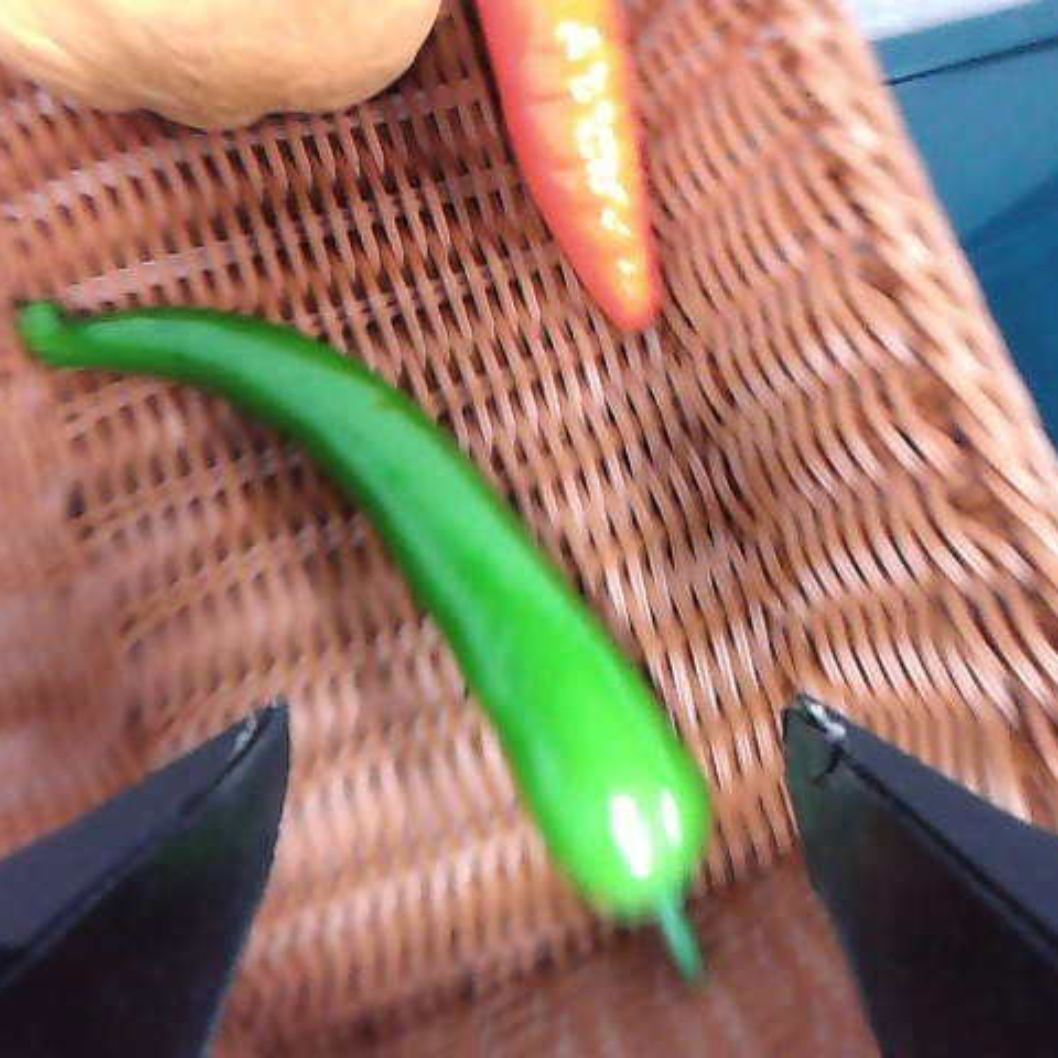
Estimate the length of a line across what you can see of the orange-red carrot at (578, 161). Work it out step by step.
True size ≈ 2.4 cm
Opposite edges: (522, 172), (639, 150)
Size in pixels = √((639 − 522)² + (172 − 150)²) = 119 px
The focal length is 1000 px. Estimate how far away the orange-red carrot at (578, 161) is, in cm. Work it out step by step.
Distance from the camera = focal length × true size / size in pixels = 1000 × 2.4 / 119 = 20.2 cm
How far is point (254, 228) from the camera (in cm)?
22.2
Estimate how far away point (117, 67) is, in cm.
18.6
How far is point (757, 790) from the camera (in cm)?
20.9
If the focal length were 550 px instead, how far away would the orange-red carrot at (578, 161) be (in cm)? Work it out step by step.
Distance from the camera = focal length × true size / size in pixels = 550 × 2.4 / 119 = 11.1 cm
